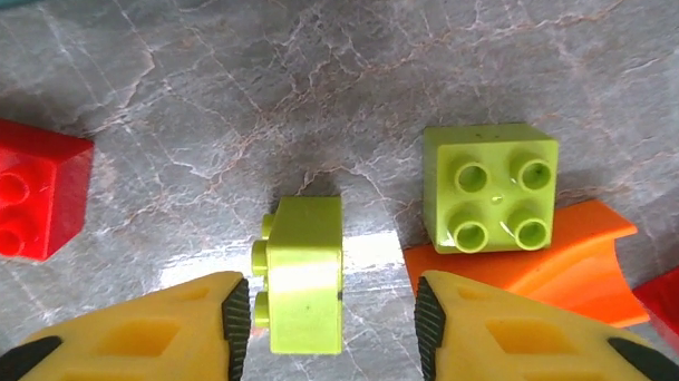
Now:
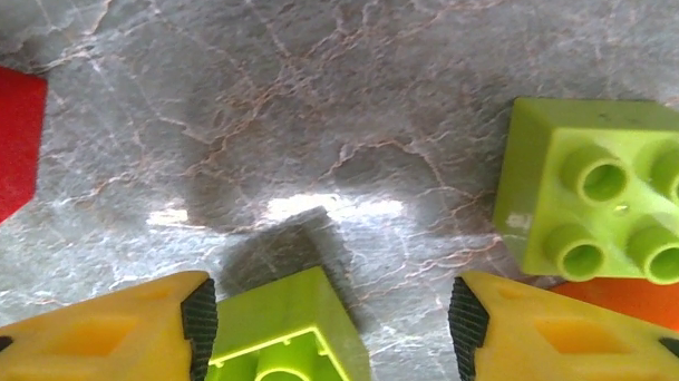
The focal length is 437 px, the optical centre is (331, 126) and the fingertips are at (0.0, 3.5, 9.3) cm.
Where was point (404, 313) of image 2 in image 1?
[368, 303]
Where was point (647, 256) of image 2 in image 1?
[515, 230]
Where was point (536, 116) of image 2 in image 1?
[432, 139]
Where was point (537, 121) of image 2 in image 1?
[432, 143]
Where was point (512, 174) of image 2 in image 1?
[427, 183]
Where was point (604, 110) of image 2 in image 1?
[479, 131]
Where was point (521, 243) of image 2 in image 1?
[434, 232]
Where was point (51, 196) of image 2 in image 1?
[95, 227]
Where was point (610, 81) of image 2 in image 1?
[490, 111]
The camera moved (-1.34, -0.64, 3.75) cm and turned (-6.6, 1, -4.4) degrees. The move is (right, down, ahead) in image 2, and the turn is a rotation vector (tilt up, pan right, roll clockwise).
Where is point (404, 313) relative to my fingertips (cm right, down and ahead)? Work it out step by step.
In image 1: (368, 303)
Lens distortion: small
Without the rotation = (368, 303) rotated by (6.6, -1, 4.4) degrees = (348, 249)
Parallax in y = 249 - 313 = -64 px
Pixels from centre = 249 - 126 = 123 px
Depth = (focal length * move down - pixels from centre * move ahead) / parallax = (437 * (-0.64) - 123 * 3.75) / (-64) = (-279.68 - 461.25) / (-64) = -740.93 / (-64) = 11.6 cm
Right of the camera = (x - centre x) * depth / focal length = (404 - 331) * 11.6 / 437 = 1.9 cm
Down from the camera = (y - centre y) * depth / focal length = (313 - 126) * 11.6 / 437 = 5.0 cm
From the fingertips = (right, down, depth) - fingertips = (1.9, 5.0, 11.6) - (0.0, 3.5, 9.3) = (1.9, 1.5, 2.3) cm
Would the fingertips close on that exact spot? no
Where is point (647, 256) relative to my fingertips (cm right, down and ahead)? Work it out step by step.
In image 1: (515, 230)
Lens distortion: small
Without the rotation = (515, 230) rotated by (6.6, -1, 4.4) degrees = (496, 191)
Parallax in x = 496 - 647 = -151 px
Pixels from centre = 496 - 331 = 165 px
Depth = (focal length * move right - pixels from centre * move ahead) / parallax = (437 * (-1.34) - 165 * 3.75) / (-151) = (-585.58 - 618.75) / (-151) = -1204.33 / (-151) = 8.0 cm
Right of the camera = (x - centre x) * depth / focal length = (647 - 331) * 8.0 / 437 = 5.8 cm
Down from the camera = (y - centre y) * depth / focal length = (256 - 126) * 8.0 / 437 = 2.4 cm
From the fingertips = (right, down, depth) - fingertips = (5.8, 2.4, 8.0) - (0.0, 3.5, 9.3) = (5.8, -1.1, -1.3) cm
Would the fingertips close on that exact spot? no
